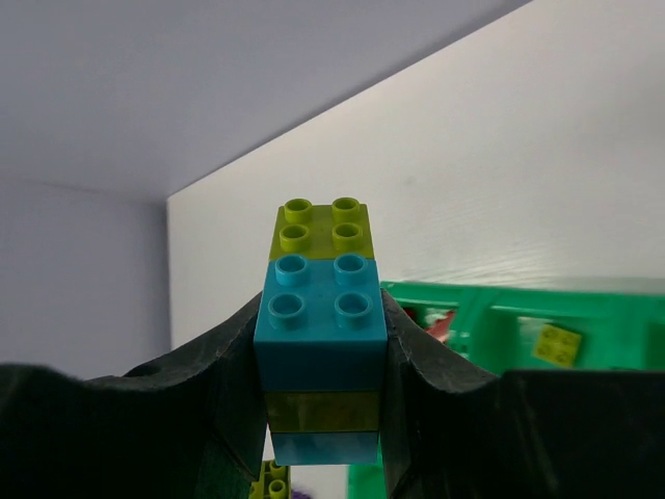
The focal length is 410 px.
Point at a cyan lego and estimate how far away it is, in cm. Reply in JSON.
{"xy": [319, 337], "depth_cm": 9.6}
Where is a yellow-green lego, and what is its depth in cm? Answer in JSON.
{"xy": [322, 231], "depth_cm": 13.3}
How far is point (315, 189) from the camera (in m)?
0.591
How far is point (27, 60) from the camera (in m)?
0.448
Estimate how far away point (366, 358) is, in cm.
9.8
